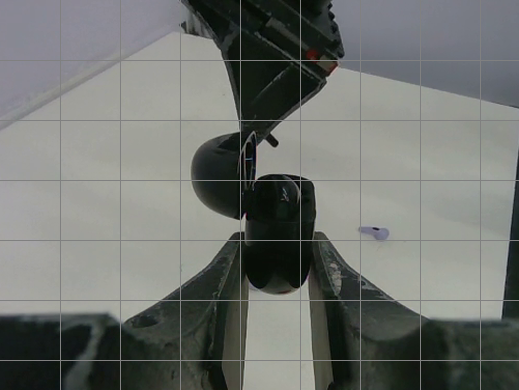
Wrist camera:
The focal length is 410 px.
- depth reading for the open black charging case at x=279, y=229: 0.117 m.
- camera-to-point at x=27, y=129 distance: 0.617 m.
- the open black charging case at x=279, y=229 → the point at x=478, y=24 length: 0.704 m.
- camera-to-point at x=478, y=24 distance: 0.644 m.
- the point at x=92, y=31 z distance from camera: 0.712 m.
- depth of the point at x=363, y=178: 0.516 m.
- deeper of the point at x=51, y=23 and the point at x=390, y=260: The point at x=51, y=23.
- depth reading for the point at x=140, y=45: 0.814 m.
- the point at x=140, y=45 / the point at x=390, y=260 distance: 0.656 m.
